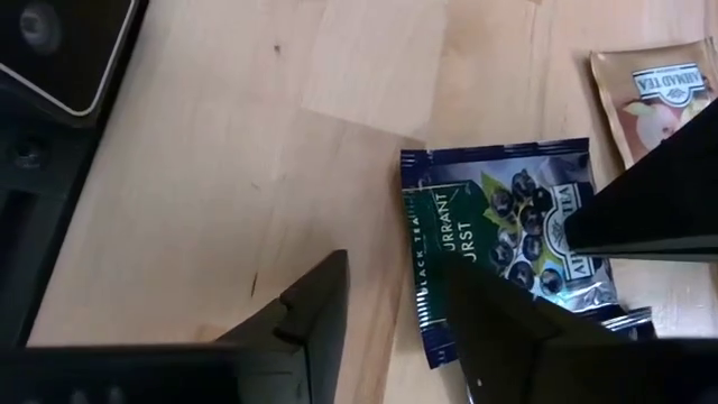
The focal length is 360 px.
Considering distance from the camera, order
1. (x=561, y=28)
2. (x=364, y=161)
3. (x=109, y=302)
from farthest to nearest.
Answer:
(x=561, y=28)
(x=364, y=161)
(x=109, y=302)

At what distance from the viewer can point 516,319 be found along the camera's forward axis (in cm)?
6.4

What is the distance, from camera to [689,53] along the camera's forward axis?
0.133 metres

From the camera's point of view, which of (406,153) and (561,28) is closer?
(406,153)

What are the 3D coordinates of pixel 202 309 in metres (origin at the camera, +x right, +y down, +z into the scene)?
(-0.037, 0.024, 0.083)

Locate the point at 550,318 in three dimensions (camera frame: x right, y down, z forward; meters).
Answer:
(0.033, 0.021, 0.065)

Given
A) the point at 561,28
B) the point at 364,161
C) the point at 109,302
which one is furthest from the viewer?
the point at 561,28

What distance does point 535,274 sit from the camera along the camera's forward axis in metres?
0.105

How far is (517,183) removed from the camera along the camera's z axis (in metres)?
0.106

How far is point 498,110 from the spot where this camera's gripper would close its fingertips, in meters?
0.056

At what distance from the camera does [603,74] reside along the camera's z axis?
0.122 metres

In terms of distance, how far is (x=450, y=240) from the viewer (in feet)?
0.326

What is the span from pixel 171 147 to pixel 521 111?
0.099 m

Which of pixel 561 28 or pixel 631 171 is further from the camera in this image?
pixel 561 28

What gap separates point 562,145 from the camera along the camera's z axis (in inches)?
4.37

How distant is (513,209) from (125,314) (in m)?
0.101

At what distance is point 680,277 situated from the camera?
124 millimetres

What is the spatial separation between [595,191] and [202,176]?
0.112 m

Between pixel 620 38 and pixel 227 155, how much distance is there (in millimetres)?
139

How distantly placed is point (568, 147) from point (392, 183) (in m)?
0.058

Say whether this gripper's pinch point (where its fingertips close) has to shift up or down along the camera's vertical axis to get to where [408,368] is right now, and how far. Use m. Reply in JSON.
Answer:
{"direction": "down", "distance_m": 0.025}

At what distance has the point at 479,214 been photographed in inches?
4.04

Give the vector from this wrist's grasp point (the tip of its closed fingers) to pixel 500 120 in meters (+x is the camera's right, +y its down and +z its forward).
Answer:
(0.031, -0.044, 0.002)

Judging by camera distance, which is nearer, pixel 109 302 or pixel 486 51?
pixel 109 302

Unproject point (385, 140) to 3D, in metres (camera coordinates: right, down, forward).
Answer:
(0.005, -0.017, 0.099)

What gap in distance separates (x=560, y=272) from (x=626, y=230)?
23 mm

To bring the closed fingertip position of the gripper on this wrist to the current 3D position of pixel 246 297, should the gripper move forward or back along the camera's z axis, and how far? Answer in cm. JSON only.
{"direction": "back", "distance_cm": 2.3}
